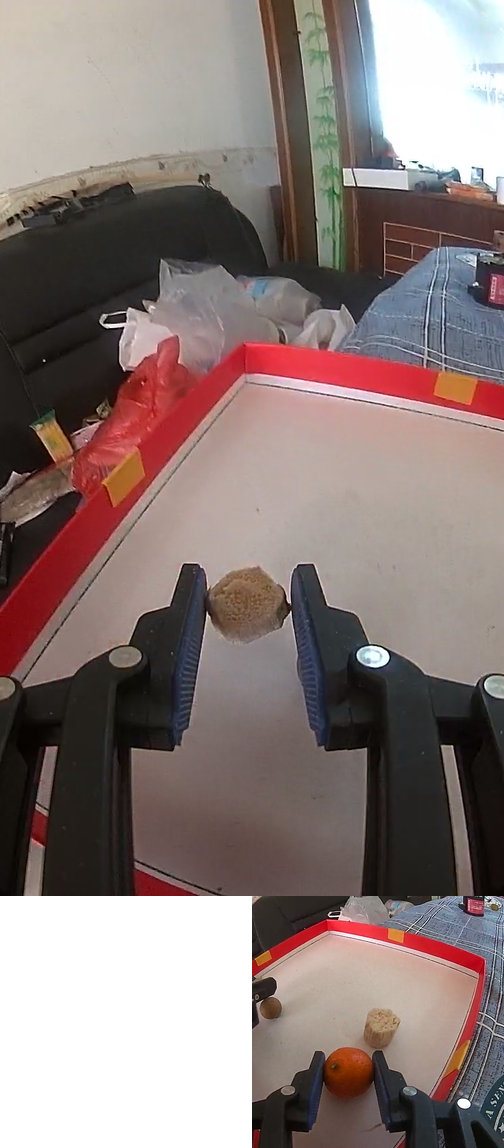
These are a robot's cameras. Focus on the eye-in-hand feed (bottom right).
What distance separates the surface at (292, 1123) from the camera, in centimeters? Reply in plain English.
The camera sees the surface at (292, 1123) at a depth of 6.2cm.
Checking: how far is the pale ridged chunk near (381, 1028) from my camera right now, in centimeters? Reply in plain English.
In camera coordinates, the pale ridged chunk near (381, 1028) has a depth of 12.6cm.
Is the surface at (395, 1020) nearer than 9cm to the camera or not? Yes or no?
no
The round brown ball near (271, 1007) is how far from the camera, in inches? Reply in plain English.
The round brown ball near (271, 1007) lies at roughly 6.1in from the camera.
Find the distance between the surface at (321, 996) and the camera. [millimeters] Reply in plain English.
The distance from the camera to the surface at (321, 996) is 185mm.
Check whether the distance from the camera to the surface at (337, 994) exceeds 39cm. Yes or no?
no
